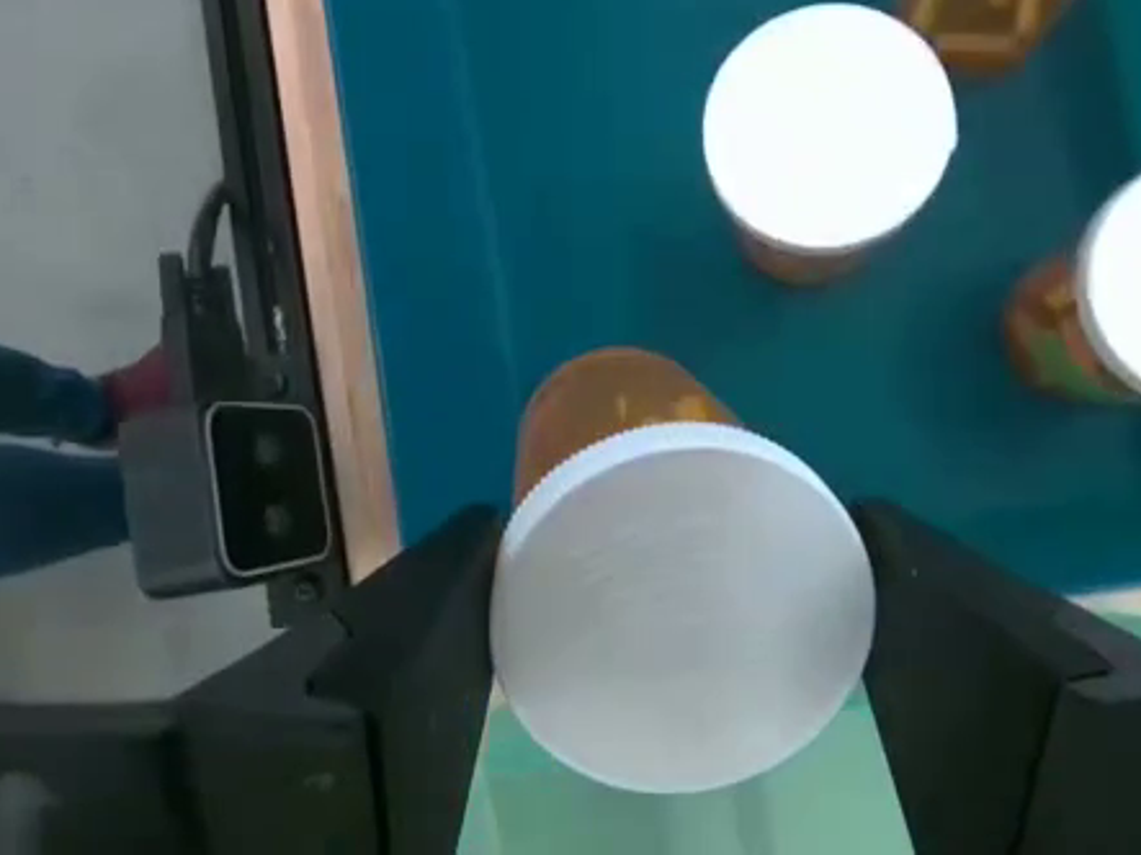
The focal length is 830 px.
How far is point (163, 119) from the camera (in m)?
1.156
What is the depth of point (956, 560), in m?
0.084
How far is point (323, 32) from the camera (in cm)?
25.7
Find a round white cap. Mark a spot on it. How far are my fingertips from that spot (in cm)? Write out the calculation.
Where the fingertips would meet: pixel (658, 536), depth ≈ 10.9 cm
Round white cap: pixel (683, 593), depth ≈ 9.3 cm
Ahead = object depth - fingertip depth = 9.3 - 10.9 = -1.6 cm
Right of the fingertips ≈ 0.1 cm
Down from the fingertips ≈ 0.4 cm
Total distance = sqrt(ahead^2 + right^2 + down^2) = sqrt((-1.6)^2 + 0.1^2 + 0.4^2) = 1.7 cm
